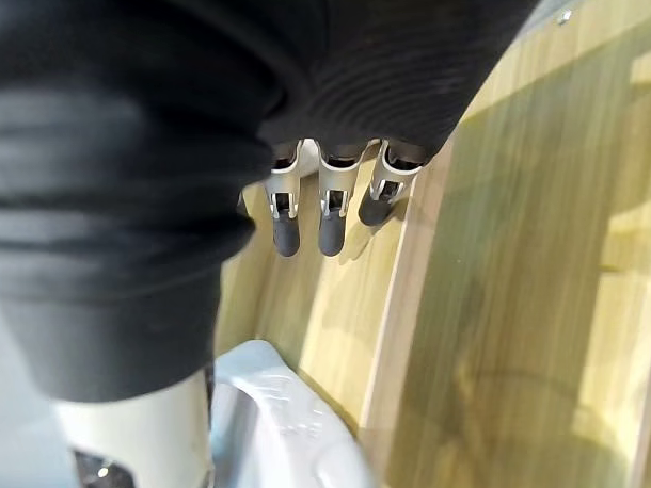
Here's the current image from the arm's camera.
| range to point [112, 110] (m) | 0.036 |
| point [96, 338] distance to camera (m) | 0.043 |
| point [432, 51] depth (m) | 0.056 |
| point [96, 338] → point [192, 474] length (m) | 0.036 |
